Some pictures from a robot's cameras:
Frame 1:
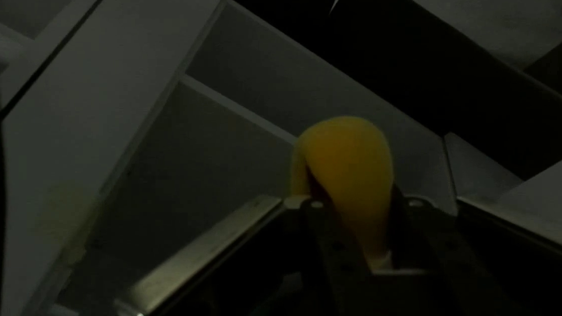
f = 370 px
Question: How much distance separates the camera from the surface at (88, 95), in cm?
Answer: The surface at (88, 95) lies at roughly 17.5 cm from the camera.

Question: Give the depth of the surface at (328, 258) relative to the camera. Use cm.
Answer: The surface at (328, 258) has a depth from the camera of 9.8 cm.

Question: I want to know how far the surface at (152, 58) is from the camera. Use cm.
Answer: The surface at (152, 58) appears at a camera distance of 21.2 cm.

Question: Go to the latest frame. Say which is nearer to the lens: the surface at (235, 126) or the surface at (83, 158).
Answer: Depth-wise, of the surface at (235, 126) and the surface at (83, 158), the nearer is the surface at (83, 158).

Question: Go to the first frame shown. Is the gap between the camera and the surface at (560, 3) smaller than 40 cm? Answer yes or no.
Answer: No.

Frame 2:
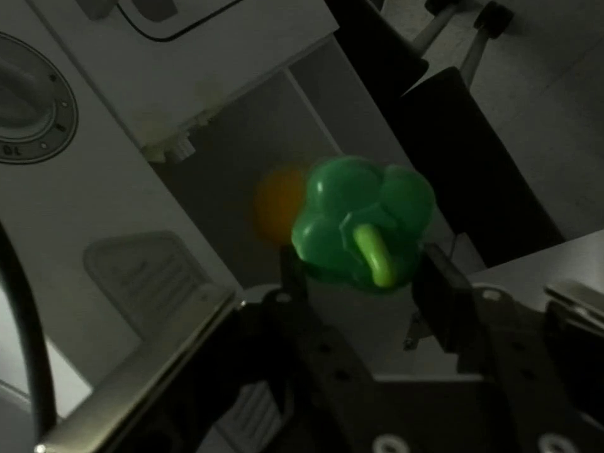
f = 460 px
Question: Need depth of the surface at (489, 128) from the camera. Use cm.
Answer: The distance between the camera and the surface at (489, 128) comes out to 48.5 cm.

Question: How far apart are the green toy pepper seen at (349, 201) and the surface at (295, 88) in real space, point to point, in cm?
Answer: A straight line from the green toy pepper seen at (349, 201) to the surface at (295, 88) would be 22.8 cm long.

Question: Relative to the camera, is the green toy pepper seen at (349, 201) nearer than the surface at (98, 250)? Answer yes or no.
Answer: Yes.

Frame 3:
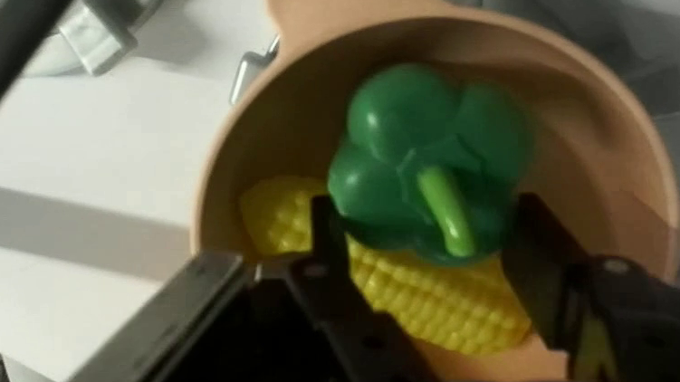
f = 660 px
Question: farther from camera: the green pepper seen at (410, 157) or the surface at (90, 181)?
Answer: Comparing the green pepper seen at (410, 157) with the surface at (90, 181), the object at greater depth is the surface at (90, 181).

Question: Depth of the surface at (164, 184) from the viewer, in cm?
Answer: The depth at the surface at (164, 184) is 24.7 cm.

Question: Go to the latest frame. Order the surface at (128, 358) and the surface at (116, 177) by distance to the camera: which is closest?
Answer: Weighing the surface at (128, 358) against the surface at (116, 177) for camera distance, the nearer is the surface at (128, 358).

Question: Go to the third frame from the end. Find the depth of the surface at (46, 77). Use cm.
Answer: The surface at (46, 77) is at a depth of 16.6 cm.

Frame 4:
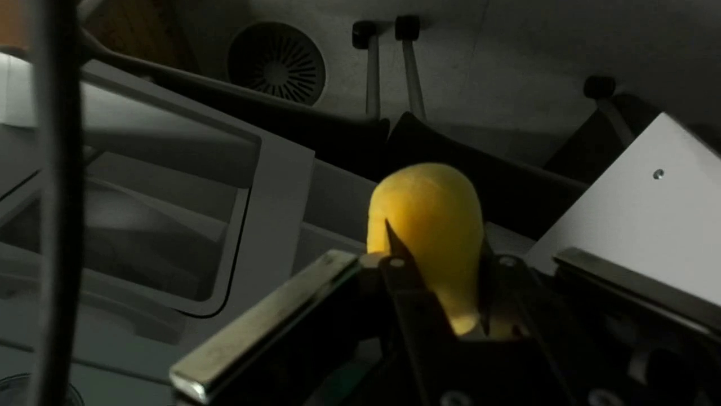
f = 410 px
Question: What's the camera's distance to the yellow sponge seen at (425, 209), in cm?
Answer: From the lens, the yellow sponge seen at (425, 209) is about 13.8 cm away.

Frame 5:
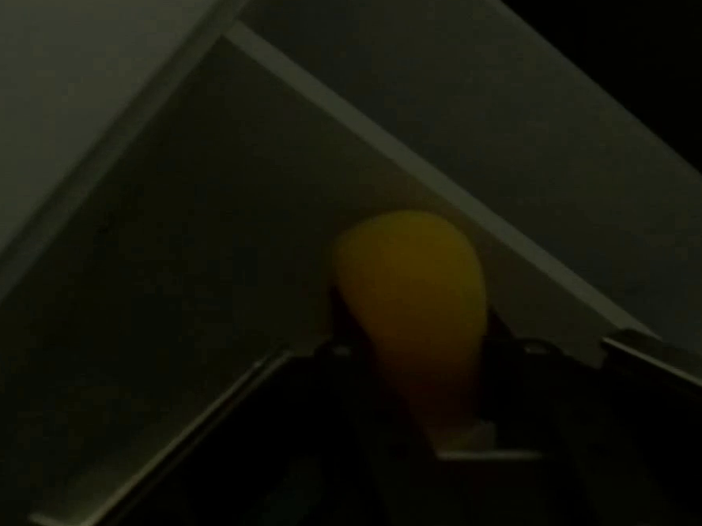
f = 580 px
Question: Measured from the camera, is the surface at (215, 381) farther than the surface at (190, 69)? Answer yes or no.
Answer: No.

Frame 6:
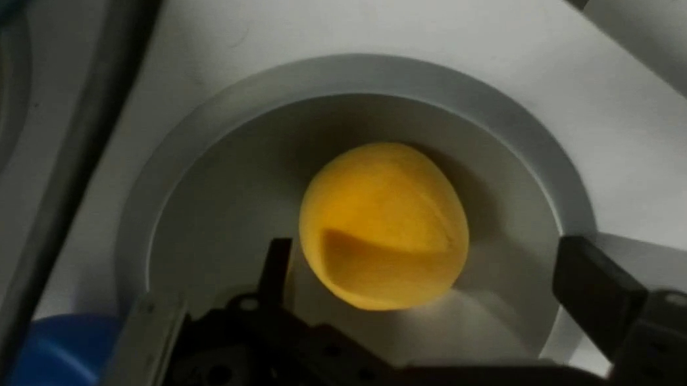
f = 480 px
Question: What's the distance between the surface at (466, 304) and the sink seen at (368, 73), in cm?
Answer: The distance of the surface at (466, 304) from the sink seen at (368, 73) is about 9.5 cm.

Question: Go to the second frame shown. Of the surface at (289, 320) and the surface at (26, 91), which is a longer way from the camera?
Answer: Measured from the camera, the farther of the surface at (289, 320) and the surface at (26, 91) is the surface at (26, 91).

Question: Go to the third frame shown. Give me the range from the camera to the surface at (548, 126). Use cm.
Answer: The estimated depth of the surface at (548, 126) from the camera is 19.2 cm.

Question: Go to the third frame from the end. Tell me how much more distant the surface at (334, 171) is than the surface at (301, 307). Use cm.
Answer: Seen from the camera, the surface at (334, 171) lies further off than the surface at (301, 307) by about 37.9 cm.

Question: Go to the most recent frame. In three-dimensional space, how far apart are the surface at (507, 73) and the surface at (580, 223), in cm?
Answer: The distance of the surface at (507, 73) from the surface at (580, 223) is about 5.7 cm.

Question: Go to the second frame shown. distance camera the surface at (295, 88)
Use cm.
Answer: From the lens, the surface at (295, 88) is about 35.3 cm away.

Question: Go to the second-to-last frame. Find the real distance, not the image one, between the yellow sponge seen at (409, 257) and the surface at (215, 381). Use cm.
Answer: The surface at (215, 381) lies at a distance from the yellow sponge seen at (409, 257) of about 5.6 cm.

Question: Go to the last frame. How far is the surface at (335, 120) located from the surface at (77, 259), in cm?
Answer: The distance separating the surface at (335, 120) and the surface at (77, 259) is roughly 10.1 cm.

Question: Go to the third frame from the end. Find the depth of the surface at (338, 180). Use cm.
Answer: Seen from the camera, the surface at (338, 180) lies at a depth of 47.9 cm.

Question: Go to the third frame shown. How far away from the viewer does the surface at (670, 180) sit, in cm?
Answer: The range from the camera to the surface at (670, 180) is 15.4 cm.

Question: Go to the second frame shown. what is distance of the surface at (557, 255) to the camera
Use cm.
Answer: The estimated depth of the surface at (557, 255) from the camera is 33.5 cm.

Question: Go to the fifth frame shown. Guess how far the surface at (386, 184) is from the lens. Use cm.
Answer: In camera coordinates, the surface at (386, 184) has a depth of 16.5 cm.

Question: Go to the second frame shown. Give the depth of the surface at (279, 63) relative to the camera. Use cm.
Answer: The surface at (279, 63) sits 34.3 cm from the camera.

